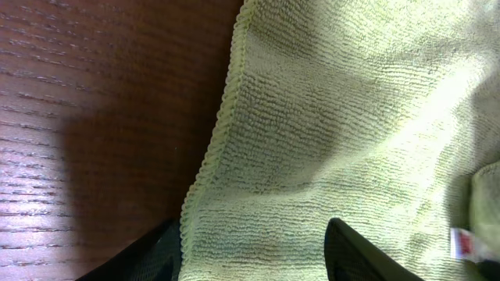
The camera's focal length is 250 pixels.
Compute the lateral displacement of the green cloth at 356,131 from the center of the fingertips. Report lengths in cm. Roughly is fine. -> Around 5 centimetres to the right.
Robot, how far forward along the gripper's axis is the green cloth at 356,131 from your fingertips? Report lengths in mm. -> Still 48 millimetres.
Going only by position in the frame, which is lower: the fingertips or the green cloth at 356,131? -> In the frame, the fingertips appear lower than the green cloth at 356,131.
